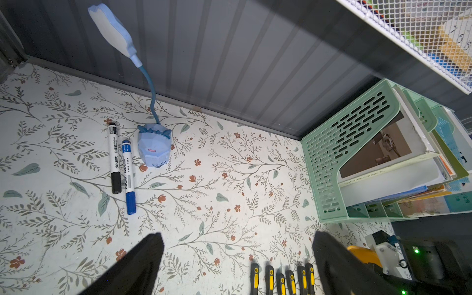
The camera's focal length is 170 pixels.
Prompt: Along the approach axis, how far is the blue marker near (x=126, y=144) ahead of the jaws? Reply in plain English.
Response: Approx. 0.245 meters.

Prompt: For this image, determine the depth of the black-and-yellow handle near (x=254, y=266). Reply in plain English.
Response: The black-and-yellow handle near (x=254, y=266) sits about 0.343 meters away.

Prompt: How far must I push the gripper forward so the fingertips line up with the blue lamp near (x=154, y=142)? Reply in plain English.
Response: Around 0.203 meters to go.

Prompt: how much sideways and how much vertical for the gripper to target the black-and-yellow handle near (x=254, y=266)
Reply in plain English.
Response: The move is 0.040 meters right and 0.274 meters down.

